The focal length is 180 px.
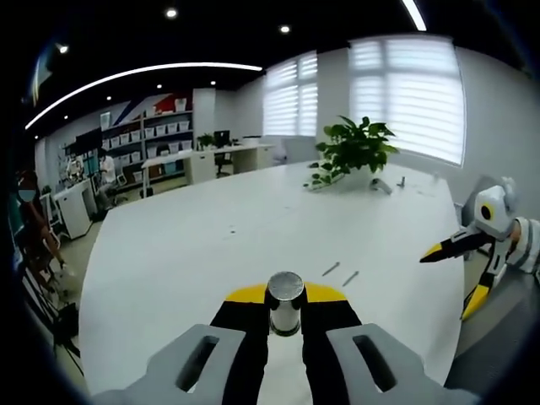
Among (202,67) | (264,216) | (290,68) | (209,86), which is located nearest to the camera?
(264,216)

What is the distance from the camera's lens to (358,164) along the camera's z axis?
0.752m

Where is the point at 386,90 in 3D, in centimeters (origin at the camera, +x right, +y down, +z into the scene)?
(142.3, -159.6, 177.7)

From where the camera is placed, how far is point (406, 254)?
363mm

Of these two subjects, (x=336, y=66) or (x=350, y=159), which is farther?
(x=336, y=66)

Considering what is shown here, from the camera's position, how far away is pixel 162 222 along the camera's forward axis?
0.513 m

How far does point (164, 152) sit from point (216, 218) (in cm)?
463.0

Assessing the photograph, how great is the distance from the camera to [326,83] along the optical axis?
2.429 meters

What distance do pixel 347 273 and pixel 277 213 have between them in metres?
0.313

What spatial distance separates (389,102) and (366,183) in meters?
1.839

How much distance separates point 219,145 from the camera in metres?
3.274

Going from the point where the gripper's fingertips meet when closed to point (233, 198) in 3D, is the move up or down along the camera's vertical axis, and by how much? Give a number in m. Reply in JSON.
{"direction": "up", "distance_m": 0.091}

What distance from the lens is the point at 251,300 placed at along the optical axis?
3.41 inches

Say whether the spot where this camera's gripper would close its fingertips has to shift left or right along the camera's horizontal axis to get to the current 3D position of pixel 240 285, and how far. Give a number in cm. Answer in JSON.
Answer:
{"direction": "left", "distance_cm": 8.3}

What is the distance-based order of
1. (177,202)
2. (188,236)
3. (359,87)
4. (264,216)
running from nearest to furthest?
(188,236)
(264,216)
(177,202)
(359,87)

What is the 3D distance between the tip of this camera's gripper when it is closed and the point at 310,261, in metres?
0.267

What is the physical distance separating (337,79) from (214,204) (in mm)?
2835

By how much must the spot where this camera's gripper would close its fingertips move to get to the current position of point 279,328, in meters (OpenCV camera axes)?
(-0.006, 0.038, 0.003)

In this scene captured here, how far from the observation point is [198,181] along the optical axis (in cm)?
259.4

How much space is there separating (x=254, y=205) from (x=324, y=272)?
1.252ft

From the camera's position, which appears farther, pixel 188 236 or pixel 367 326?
pixel 188 236

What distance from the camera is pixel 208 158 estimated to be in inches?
100.31

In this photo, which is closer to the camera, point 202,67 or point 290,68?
point 290,68

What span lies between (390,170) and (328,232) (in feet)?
3.997

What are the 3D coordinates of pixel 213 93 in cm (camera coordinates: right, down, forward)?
(-209.1, -341.0, 430.7)

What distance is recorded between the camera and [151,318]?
0.657ft

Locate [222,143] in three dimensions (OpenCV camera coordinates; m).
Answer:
(-1.213, -1.282, 3.308)
